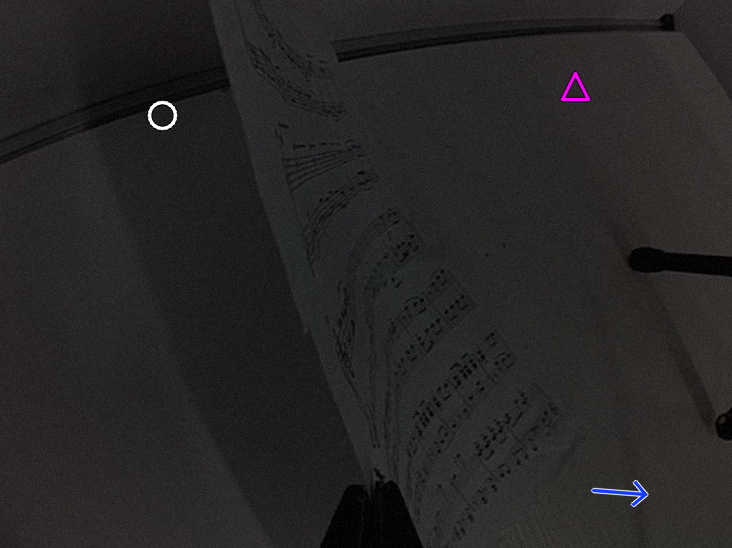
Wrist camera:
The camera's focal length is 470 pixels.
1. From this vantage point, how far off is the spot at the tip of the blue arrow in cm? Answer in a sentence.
From where the picture was taken, the spot at the tip of the blue arrow is about 25.1 cm away.
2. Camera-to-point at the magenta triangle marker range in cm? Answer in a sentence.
By my estimate, the point at the magenta triangle marker is 35.7 cm from the camera.
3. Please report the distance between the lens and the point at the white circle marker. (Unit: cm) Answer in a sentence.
The point at the white circle marker is at a depth of 24.0 cm.
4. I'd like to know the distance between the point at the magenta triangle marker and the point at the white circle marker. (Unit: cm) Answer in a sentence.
Going straight from the point at the magenta triangle marker to the point at the white circle marker covers 32.8 cm.
